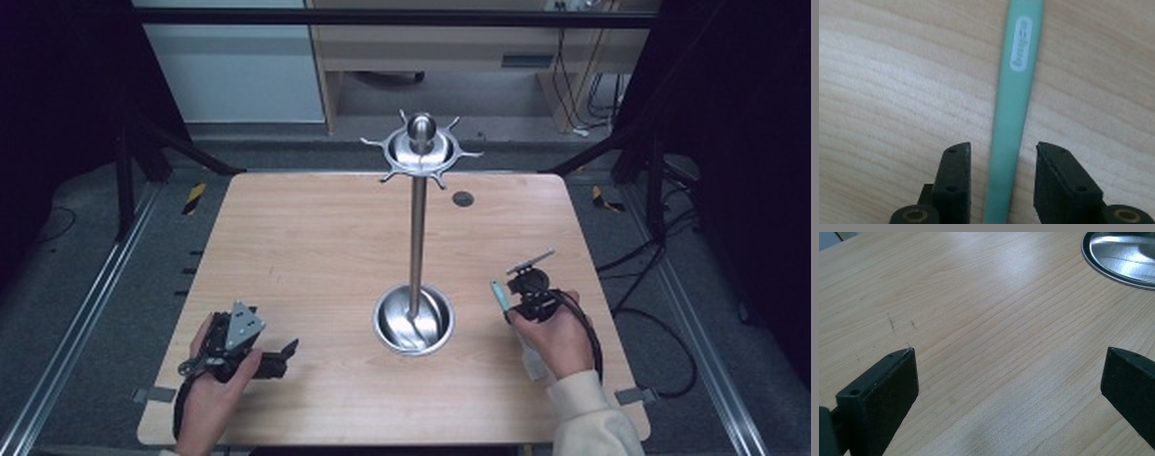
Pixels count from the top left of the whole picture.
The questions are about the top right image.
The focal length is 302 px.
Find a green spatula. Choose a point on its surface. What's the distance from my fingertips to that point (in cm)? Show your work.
Where the fingertips would meet: pixel (1002, 165), depth ≈ 11.2 cm
Green spatula: pixel (1011, 114), depth ≈ 12.7 cm
Forward = object depth - fingertip depth = 12.7 - 11.2 = 1.5 cm
Right of the fingertips ≈ 0.5 cm
Down from the fingertips ≈ -2.1 cm
Straight-line distance = sqrt(forward^2 + right^2 + down^2) = sqrt(1.5^2 + 0.5^2 + (-2.1)^2) = 2.6 cm
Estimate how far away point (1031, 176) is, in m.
0.129
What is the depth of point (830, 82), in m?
0.132
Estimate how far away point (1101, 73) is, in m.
0.132
